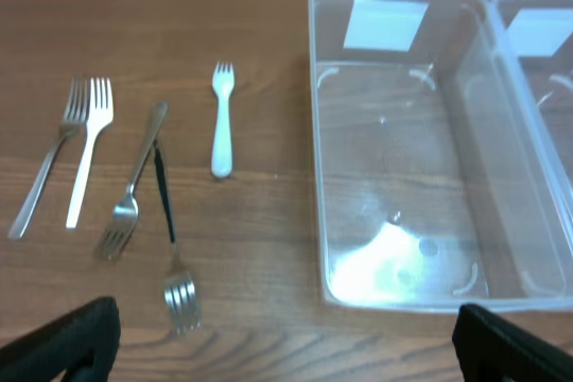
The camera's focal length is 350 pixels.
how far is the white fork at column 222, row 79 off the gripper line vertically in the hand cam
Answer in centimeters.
up 1.3
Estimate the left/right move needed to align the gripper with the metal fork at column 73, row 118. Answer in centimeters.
left 24.0
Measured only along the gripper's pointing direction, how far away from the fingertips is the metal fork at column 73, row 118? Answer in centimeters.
30.8
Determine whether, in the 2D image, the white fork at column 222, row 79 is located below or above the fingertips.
above
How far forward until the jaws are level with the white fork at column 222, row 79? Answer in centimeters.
35.8
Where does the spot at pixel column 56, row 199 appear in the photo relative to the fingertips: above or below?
above
